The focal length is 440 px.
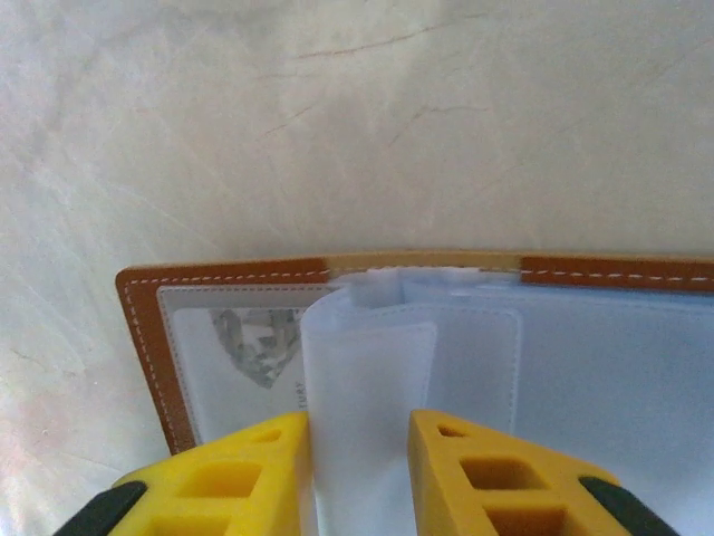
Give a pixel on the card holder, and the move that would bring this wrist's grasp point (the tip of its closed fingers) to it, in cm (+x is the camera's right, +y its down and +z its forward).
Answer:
(151, 335), offset (-5.8, -1.6, 3.1)

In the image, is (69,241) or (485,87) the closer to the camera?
(485,87)

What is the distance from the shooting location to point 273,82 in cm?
10.1

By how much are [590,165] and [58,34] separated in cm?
14.7

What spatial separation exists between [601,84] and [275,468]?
83 millimetres

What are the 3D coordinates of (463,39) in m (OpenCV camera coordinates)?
(0.021, -0.043, 0.081)

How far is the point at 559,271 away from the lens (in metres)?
0.08

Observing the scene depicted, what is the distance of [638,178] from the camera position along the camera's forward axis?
0.08m

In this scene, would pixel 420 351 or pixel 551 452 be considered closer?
pixel 551 452

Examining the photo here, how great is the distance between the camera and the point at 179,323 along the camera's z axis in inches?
4.67

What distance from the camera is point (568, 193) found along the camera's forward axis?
0.08m

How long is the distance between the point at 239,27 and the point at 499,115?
0.06m

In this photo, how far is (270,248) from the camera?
118 millimetres

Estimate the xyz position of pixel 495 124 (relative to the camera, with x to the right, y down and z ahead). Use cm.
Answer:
(2.8, -2.8, 8.4)

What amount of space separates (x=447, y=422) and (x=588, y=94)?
0.06 m

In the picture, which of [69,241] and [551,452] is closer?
[551,452]

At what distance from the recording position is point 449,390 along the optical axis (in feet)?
0.32

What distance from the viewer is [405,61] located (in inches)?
3.43
